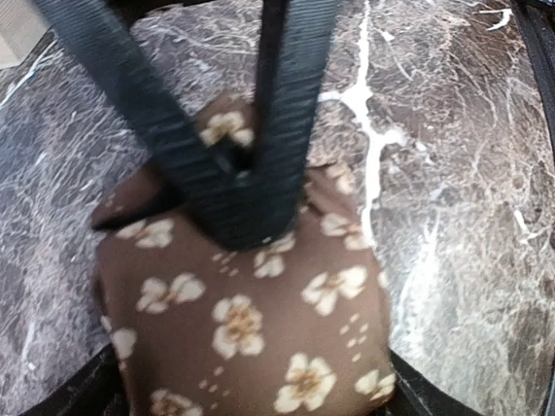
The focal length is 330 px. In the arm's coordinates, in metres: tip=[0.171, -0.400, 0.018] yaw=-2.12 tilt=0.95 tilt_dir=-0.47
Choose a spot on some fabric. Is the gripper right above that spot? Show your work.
Fabric: at (275, 329)
Spot straight below the gripper: (243, 360)
Offset right in the image ≈ 0.011 m
Offset up in the image ≈ 0.005 m
Image right, in the arm's axes = (cos(yaw), sin(yaw)) = (cos(-2.12), sin(-2.12)) = (-0.522, -0.853)
Image up, in the arm's axes = (-sin(yaw), cos(yaw)) = (0.853, -0.522)
Move = offset right × image right + offset up × image up = 0.011 × (-0.522, -0.853) + 0.005 × (0.853, -0.522) = (-0.001, -0.012) m
Target = tip + move = (0.171, -0.400) + (-0.001, -0.012) = (0.170, -0.412) m
Length of the move = √((-0.001)² + (-0.012)²) = 0.012 m
Lined up (within 0.02 m)? 0.012 < 0.02, so yes
